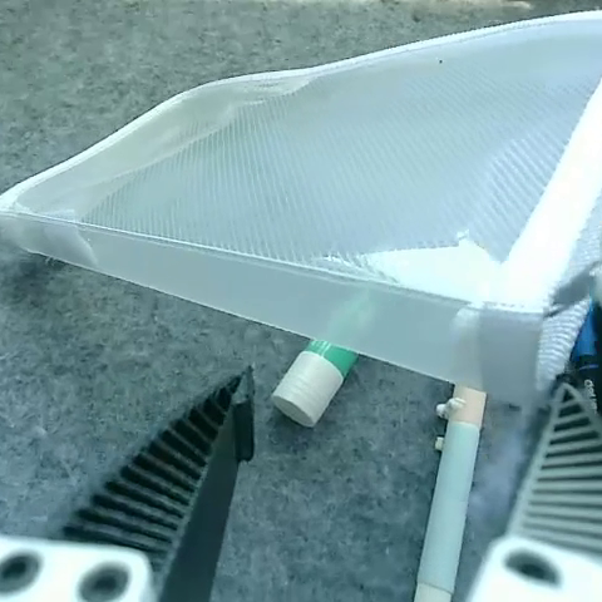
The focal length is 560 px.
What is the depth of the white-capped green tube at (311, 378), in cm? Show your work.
Actual span: about 2.0 cm
Opposite edges: (291, 365), (335, 394)
Span in the image = sqrt((335 - 291)^2 + (394 - 365)^2) = 53 px
Distance from the camera = focal length * actual span / span in the image = 560 * 2.0 / 53 = 21.1 cm
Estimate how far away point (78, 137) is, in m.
0.29
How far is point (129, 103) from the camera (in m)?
0.30
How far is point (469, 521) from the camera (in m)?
0.20
